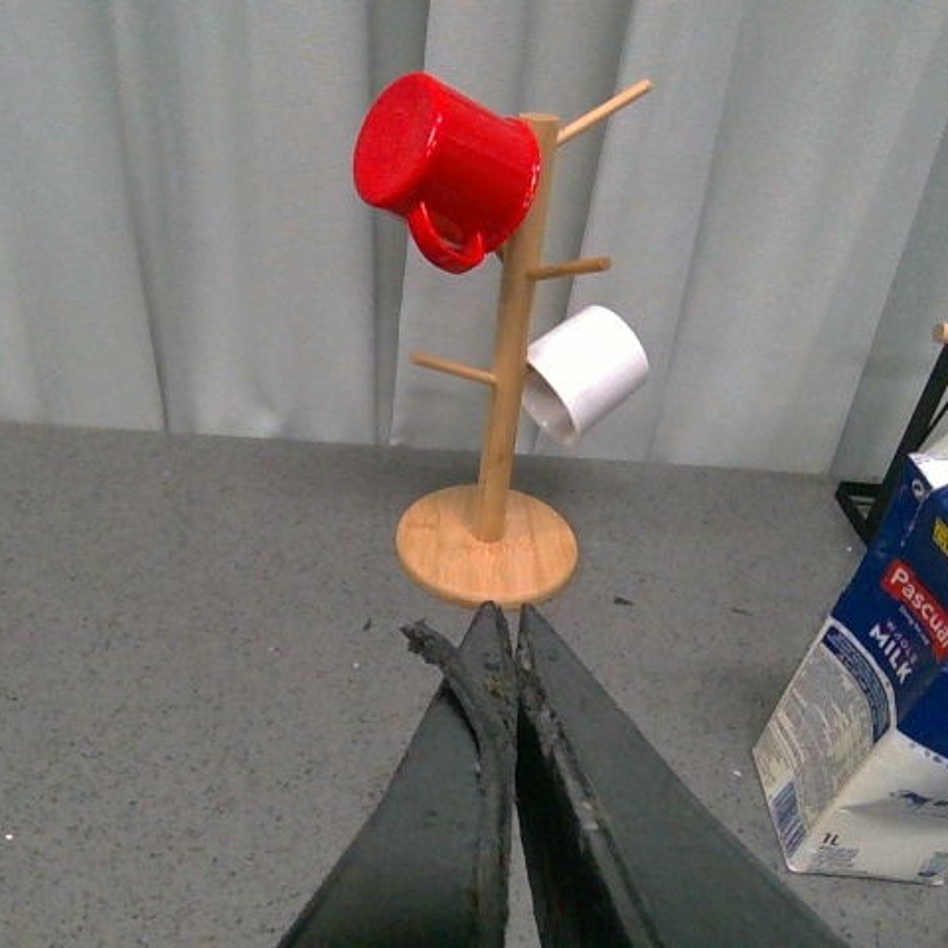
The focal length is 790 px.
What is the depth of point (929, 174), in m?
0.581
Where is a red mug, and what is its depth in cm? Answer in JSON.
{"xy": [445, 162], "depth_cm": 36.8}
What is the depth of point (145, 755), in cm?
41.5
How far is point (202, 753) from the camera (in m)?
0.418
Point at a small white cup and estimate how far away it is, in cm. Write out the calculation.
Location: (589, 364)
Edges: (531, 413), (627, 328)
Span in pixels = √((627 − 531)² + (413 − 328)²) = 128 px
Actual span ≈ 8.7 cm
Depth = focal length × actual span ÷ span in pixels = 790 × 8.7 ÷ 128 = 53.7 cm
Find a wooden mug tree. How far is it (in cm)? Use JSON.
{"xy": [478, 542], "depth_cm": 56.7}
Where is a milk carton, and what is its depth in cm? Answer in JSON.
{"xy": [913, 715], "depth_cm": 31.1}
